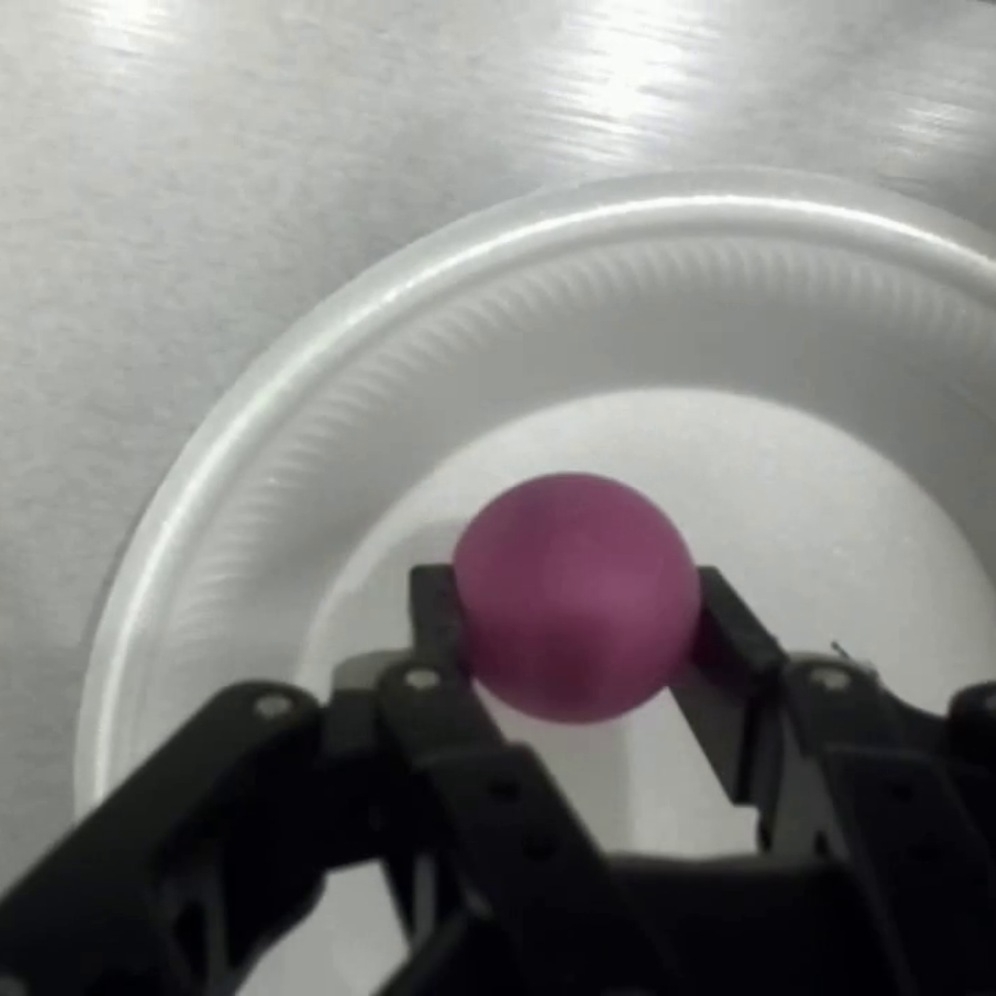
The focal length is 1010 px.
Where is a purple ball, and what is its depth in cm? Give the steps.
Location: (577, 595)
Edges: (557, 474), (602, 721)
Size in the image = sqrt((602 - 557)^2 + (721 - 474)^2) = 251 px
Actual size: about 3.8 cm
Distance = focal length * actual size / size in the image = 1010 * 3.8 / 251 = 15.3 cm
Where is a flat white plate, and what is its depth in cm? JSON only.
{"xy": [768, 201], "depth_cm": 17.6}
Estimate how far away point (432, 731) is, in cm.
11.4
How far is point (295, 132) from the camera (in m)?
0.19
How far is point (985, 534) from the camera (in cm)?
20.6
